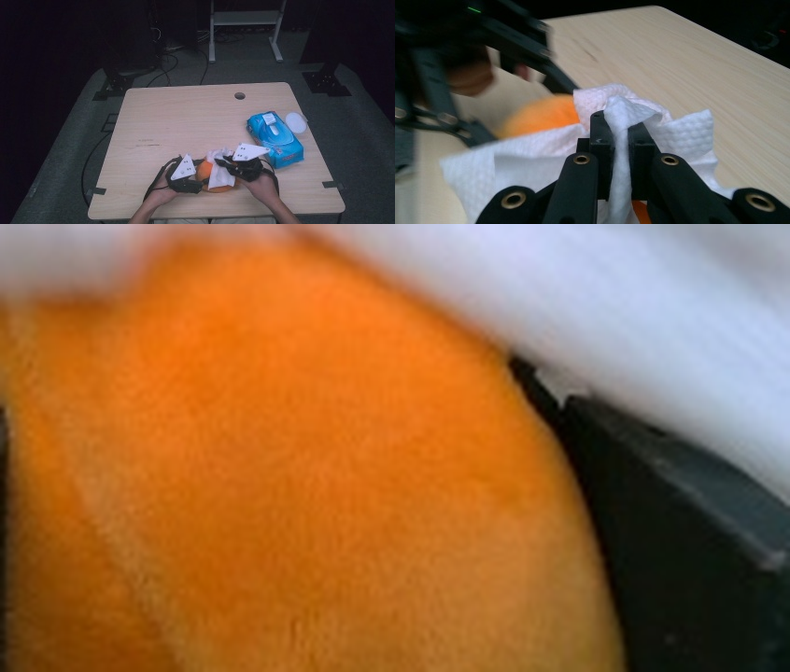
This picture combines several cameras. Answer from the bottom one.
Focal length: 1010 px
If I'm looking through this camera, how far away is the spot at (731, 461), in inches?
3.9
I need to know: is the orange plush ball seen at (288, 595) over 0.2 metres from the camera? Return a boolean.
False
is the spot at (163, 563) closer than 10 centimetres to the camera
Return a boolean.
True
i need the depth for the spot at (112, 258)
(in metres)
0.097
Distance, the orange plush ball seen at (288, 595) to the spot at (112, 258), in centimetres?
4.1
